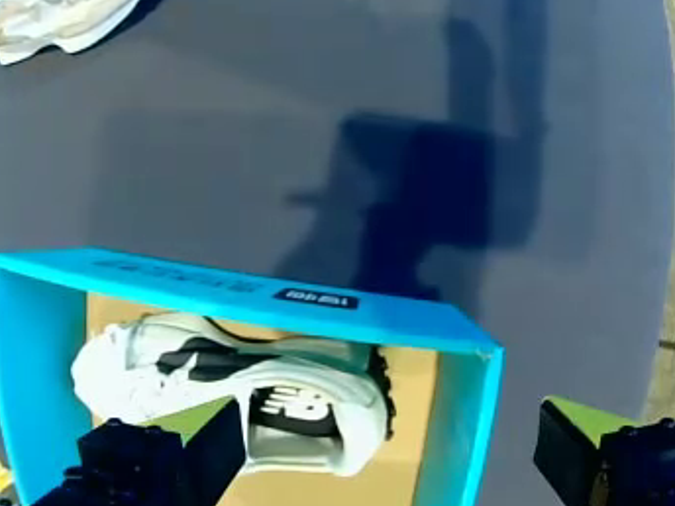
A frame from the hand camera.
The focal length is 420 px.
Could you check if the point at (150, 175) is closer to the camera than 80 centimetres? yes
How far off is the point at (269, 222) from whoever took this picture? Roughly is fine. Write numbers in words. thirty-six centimetres
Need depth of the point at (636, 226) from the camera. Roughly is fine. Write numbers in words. thirty-three centimetres
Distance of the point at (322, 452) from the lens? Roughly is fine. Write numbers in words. twenty-eight centimetres
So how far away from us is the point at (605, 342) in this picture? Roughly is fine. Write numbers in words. thirty-four centimetres
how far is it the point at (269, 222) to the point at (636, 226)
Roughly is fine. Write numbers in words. thirty-five centimetres
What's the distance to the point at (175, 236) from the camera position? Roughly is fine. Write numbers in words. thirty-seven centimetres
